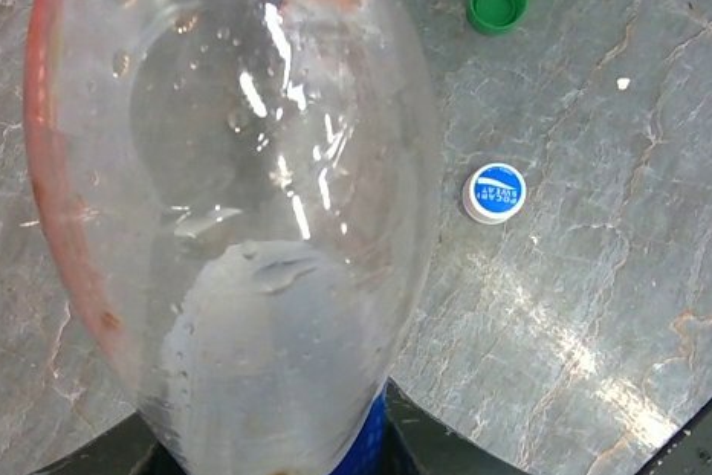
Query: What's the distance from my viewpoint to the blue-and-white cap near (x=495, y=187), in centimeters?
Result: about 30.9 centimeters
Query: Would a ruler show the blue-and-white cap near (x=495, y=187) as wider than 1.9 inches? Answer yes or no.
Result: no
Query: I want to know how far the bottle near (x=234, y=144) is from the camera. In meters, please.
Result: about 0.065 meters
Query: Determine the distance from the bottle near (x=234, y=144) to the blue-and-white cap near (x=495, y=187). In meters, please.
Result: about 0.271 meters
